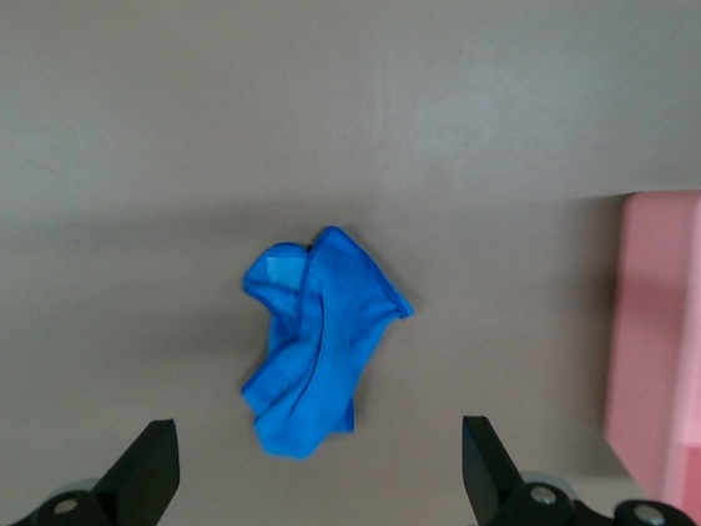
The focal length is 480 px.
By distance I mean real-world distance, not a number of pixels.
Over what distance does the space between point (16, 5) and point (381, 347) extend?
0.385 metres

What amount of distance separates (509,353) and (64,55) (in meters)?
0.424

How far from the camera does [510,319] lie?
39.8 cm

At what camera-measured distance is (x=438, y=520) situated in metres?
0.438

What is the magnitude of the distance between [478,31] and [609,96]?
0.367 feet

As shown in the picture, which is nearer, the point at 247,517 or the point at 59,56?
the point at 59,56

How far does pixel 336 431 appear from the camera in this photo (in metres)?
0.423

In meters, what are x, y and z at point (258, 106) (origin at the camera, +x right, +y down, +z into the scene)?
(-0.070, -0.120, 0.367)

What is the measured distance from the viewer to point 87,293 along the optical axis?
399mm

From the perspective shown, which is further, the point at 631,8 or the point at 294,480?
the point at 294,480

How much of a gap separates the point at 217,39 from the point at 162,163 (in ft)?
0.341

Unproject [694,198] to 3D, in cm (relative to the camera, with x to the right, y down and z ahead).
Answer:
(21.2, -4.0, 29.3)

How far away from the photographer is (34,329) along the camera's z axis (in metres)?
0.406

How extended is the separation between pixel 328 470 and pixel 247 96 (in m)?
0.324

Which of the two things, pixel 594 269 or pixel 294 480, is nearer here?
pixel 594 269

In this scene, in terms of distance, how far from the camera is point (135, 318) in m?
0.403

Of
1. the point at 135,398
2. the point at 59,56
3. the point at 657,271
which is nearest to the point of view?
the point at 657,271

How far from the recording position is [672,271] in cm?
31.4

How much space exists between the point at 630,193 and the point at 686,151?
2.05 inches

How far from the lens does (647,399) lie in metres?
0.346

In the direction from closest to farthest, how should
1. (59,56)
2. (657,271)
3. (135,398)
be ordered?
(657,271), (59,56), (135,398)

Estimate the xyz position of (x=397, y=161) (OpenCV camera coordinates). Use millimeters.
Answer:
(36, -79, 374)

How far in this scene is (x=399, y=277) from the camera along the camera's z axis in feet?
1.292
